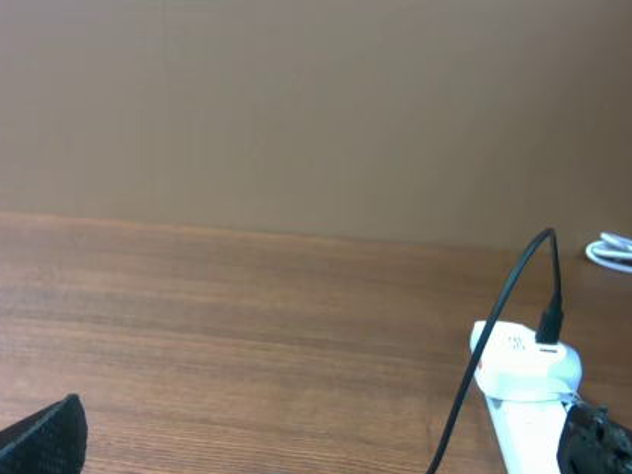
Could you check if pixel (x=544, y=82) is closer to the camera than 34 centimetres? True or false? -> false
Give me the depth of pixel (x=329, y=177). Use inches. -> 24.7 inches
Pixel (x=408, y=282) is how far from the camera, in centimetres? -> 55.0 centimetres
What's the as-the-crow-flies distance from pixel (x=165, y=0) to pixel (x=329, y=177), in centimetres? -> 27.4 centimetres
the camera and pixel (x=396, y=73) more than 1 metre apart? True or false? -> false
